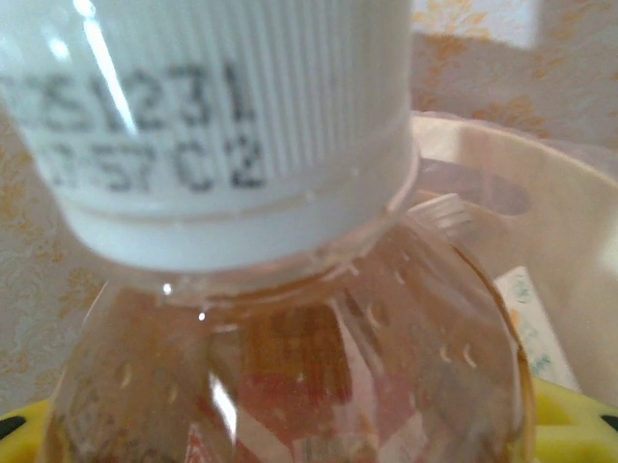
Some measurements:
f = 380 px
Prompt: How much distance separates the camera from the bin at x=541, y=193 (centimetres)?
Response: Depth: 20 centimetres.

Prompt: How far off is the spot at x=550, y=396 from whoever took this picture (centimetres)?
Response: It's 7 centimetres away.

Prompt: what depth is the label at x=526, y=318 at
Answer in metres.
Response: That's 0.20 metres.

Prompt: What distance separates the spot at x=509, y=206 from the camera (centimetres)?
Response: Maybe 22 centimetres.

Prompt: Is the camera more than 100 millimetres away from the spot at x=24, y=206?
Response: Yes

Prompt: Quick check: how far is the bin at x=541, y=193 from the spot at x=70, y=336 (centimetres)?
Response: The distance is about 35 centimetres.

